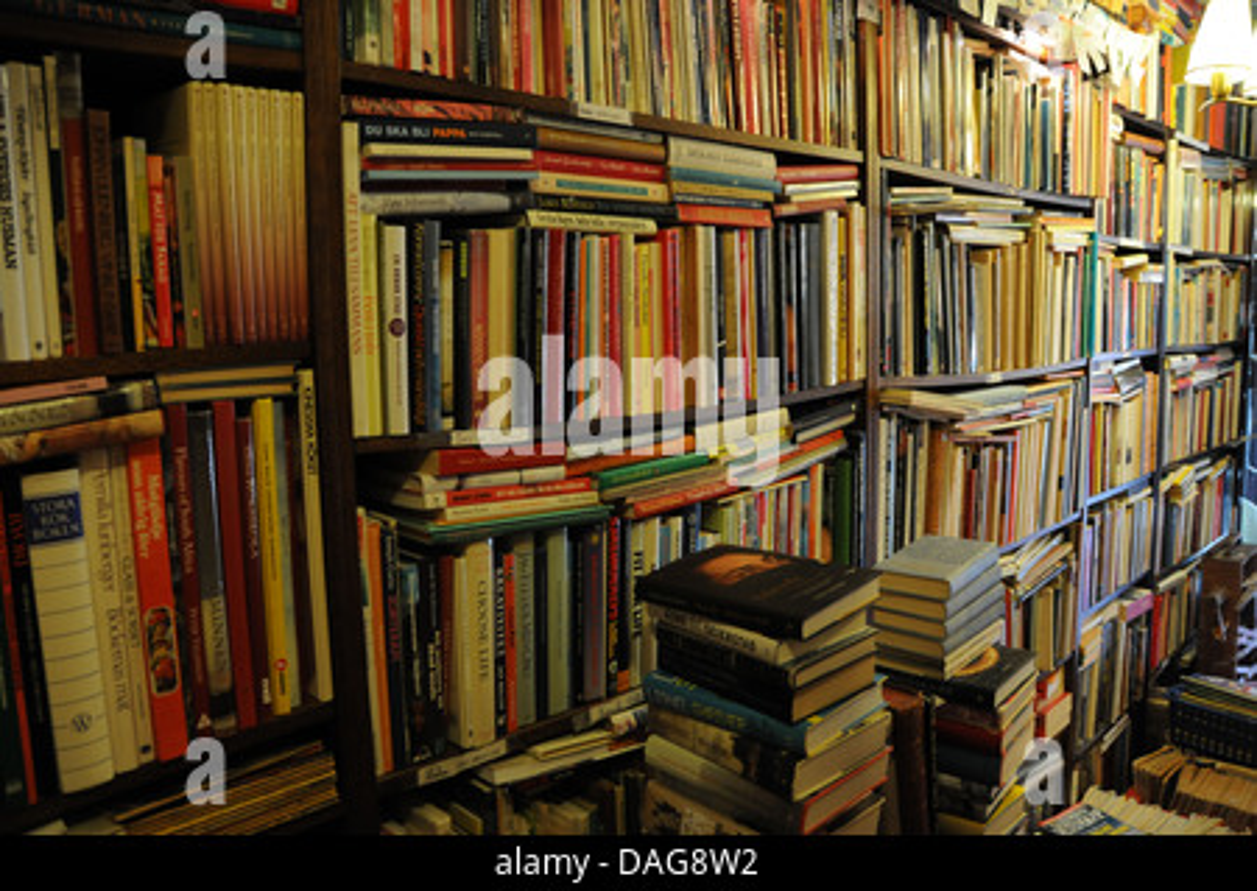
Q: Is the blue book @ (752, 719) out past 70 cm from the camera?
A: yes
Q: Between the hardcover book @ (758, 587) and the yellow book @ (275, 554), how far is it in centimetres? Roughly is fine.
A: Looks like 42 cm.
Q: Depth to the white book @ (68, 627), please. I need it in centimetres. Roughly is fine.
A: Roughly 90 cm from the viewpoint.
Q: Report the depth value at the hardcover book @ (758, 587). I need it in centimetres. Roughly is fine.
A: 106 cm, roughly.
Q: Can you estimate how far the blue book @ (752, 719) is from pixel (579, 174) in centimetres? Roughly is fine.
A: roughly 56 cm
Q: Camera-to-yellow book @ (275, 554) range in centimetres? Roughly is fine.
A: 100 cm or so.
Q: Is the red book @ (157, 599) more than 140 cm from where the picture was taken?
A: no
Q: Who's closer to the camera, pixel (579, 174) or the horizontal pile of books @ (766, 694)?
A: The horizontal pile of books @ (766, 694), by the look of it.
